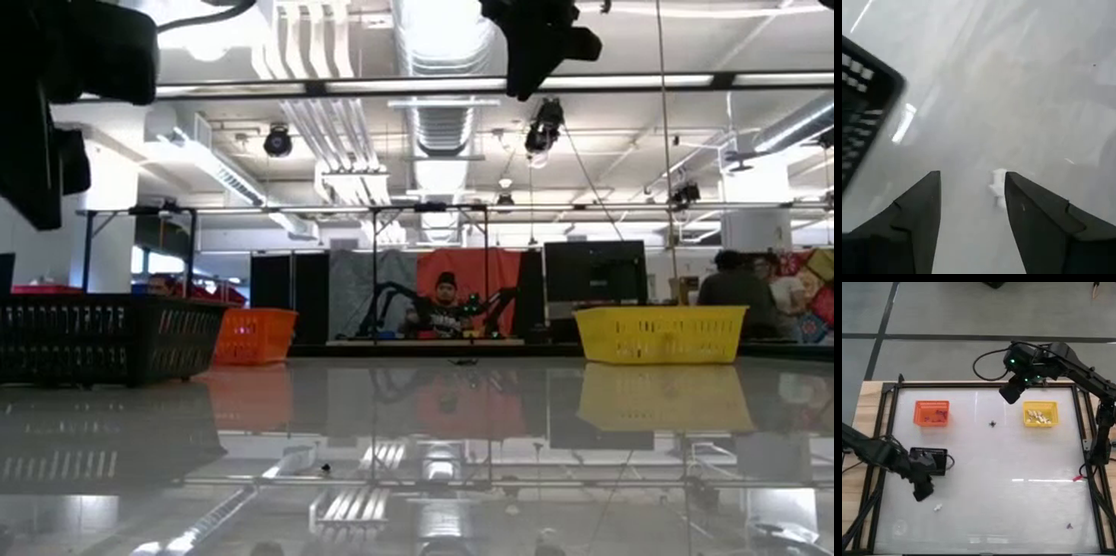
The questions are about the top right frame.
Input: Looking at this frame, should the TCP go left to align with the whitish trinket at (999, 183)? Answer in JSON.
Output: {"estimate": false}
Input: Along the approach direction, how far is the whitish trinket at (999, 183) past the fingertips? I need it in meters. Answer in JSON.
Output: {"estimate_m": 0.10}
